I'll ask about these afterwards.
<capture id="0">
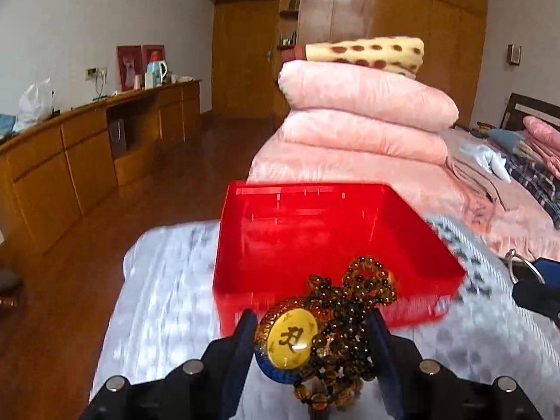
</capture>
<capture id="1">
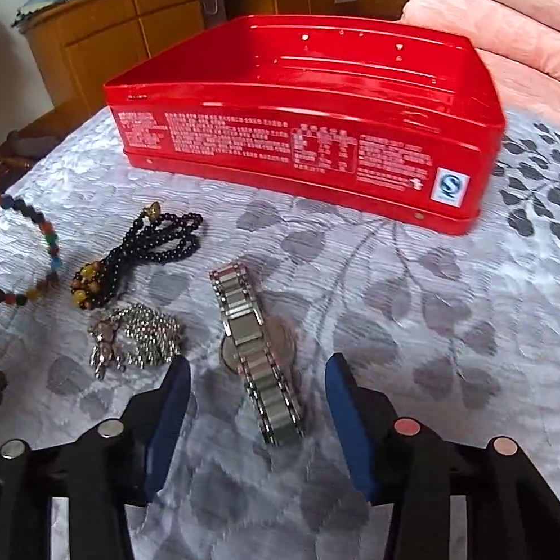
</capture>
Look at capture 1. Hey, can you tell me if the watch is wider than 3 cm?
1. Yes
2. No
2
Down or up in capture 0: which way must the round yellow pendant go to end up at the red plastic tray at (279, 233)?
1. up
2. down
1
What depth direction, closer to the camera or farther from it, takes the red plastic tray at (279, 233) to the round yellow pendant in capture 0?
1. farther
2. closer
2
